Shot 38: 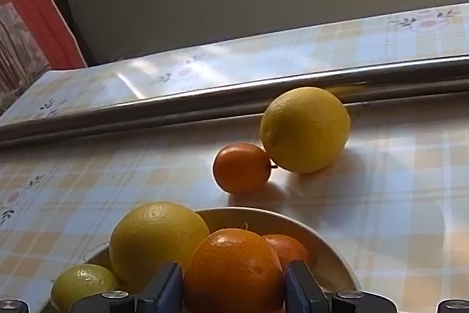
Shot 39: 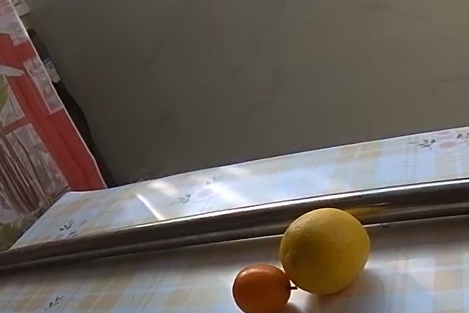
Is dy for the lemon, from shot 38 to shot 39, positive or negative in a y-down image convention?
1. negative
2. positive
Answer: 2
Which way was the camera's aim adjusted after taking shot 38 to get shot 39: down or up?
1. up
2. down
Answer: 1
